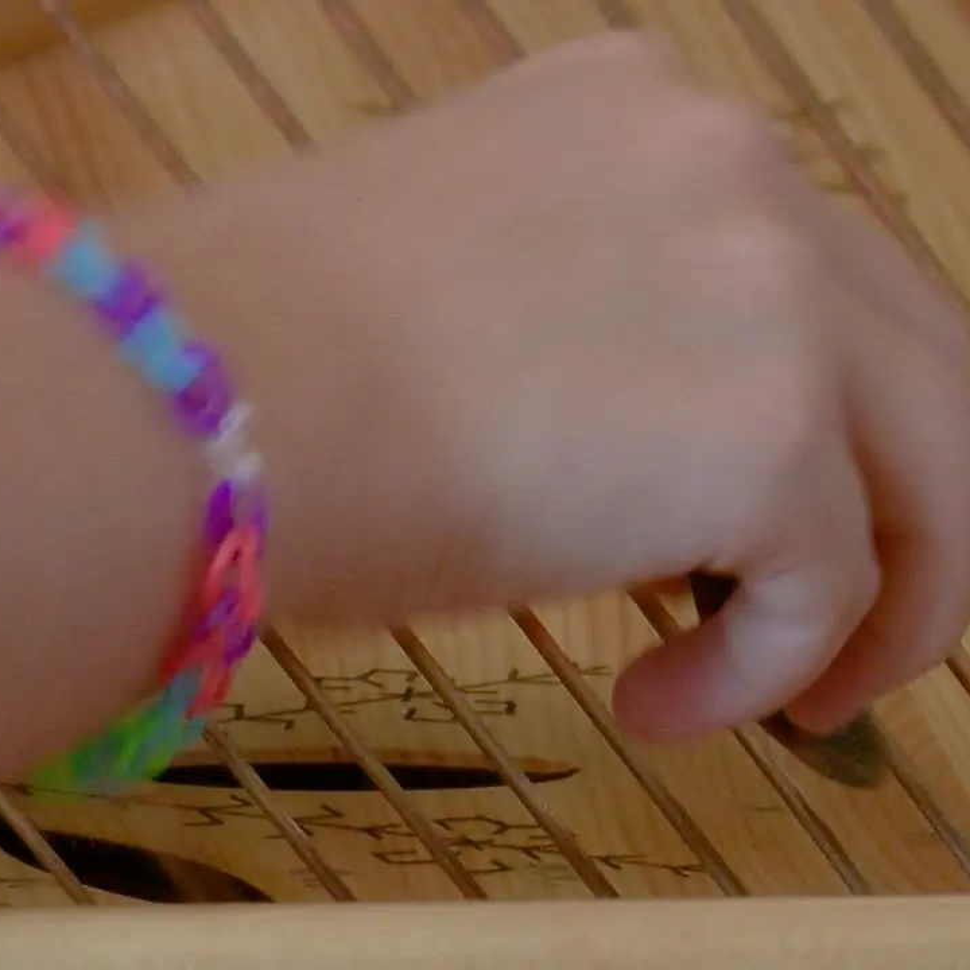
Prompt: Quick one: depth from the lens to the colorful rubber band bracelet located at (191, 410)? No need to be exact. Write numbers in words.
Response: twenty-seven centimetres

